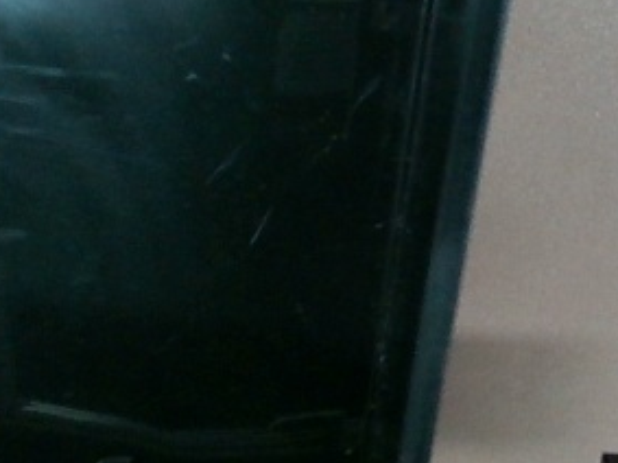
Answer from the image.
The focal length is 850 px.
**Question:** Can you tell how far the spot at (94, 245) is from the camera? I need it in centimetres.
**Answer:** Around 18.9 centimetres

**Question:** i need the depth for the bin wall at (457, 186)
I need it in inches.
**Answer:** Around 3.4 inches

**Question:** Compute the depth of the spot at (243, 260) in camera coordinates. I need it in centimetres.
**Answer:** Around 18.6 centimetres

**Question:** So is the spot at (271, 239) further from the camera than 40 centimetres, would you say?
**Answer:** Nope

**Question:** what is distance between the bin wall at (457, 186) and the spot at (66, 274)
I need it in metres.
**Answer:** Around 0.126 metres

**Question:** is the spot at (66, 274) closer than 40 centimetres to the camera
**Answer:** Yep

